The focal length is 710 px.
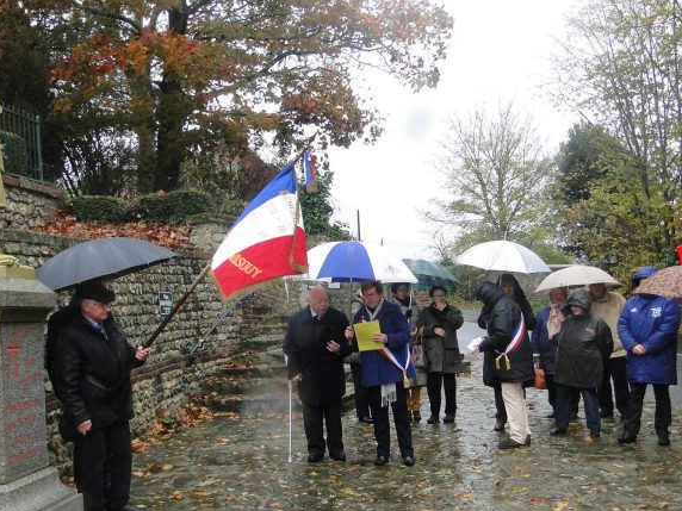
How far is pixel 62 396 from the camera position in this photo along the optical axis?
5206 millimetres

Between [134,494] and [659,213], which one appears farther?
[659,213]

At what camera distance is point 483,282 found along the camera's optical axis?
339 inches

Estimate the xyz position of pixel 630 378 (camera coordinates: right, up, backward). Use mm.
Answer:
(3275, -1394, -8179)

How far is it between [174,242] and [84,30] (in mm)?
6333

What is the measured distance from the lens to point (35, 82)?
60.4ft

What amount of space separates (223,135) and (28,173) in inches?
202

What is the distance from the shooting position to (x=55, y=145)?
20.1 m

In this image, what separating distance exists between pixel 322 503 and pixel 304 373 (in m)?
1.78

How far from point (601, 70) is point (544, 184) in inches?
661

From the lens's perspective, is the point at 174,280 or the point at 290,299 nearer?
the point at 174,280

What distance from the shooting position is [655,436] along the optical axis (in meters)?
8.64

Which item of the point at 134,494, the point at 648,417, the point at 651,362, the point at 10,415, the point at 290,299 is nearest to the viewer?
the point at 10,415

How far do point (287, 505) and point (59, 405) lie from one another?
9.23 ft

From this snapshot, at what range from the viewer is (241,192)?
28920 mm

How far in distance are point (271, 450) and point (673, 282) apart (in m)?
4.85

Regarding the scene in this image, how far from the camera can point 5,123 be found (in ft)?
44.2

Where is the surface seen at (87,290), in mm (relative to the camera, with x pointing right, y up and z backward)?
(-1949, -266, -5439)

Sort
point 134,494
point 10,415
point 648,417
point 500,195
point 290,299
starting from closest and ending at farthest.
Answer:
point 10,415
point 134,494
point 648,417
point 290,299
point 500,195

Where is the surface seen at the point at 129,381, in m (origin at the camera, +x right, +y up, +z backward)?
(-1.70, -1.02, -5.69)

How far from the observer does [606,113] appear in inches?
743

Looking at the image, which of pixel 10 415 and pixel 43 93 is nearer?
pixel 10 415

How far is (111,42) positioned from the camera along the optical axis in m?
15.7
